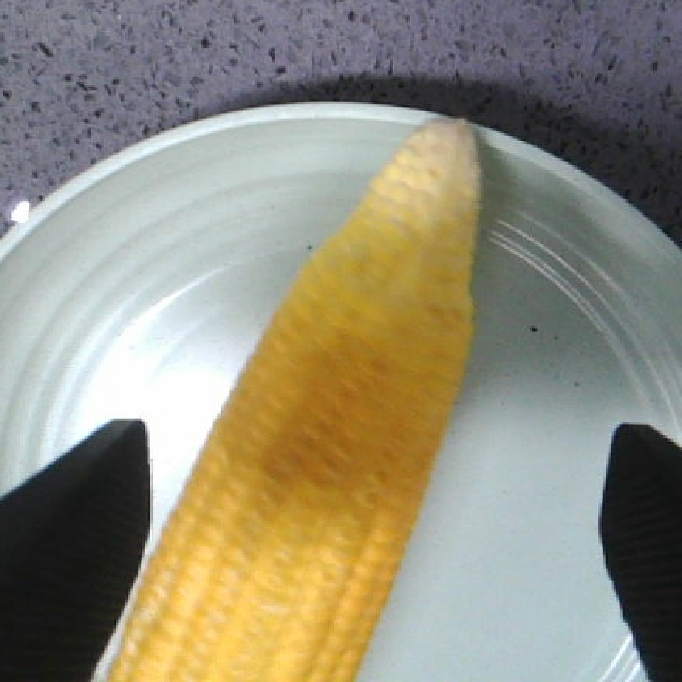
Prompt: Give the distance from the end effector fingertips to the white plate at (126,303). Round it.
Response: Right now, the white plate at (126,303) is 3 inches from the gripper tips.

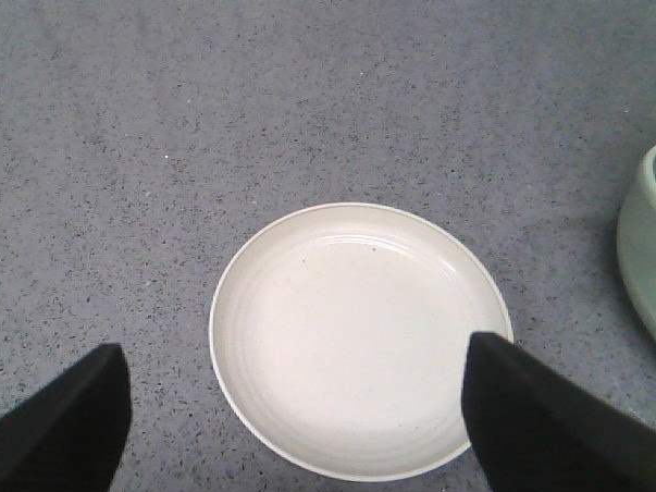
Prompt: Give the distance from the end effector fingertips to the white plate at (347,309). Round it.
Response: Right now, the white plate at (347,309) is 10 inches from the gripper tips.

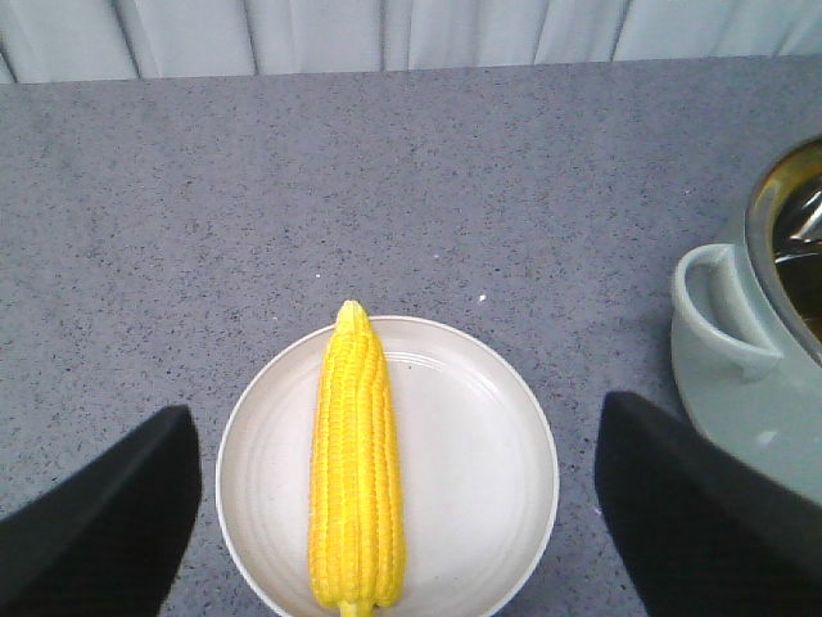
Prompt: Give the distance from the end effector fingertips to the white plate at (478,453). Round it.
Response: Right now, the white plate at (478,453) is 11 inches from the gripper tips.

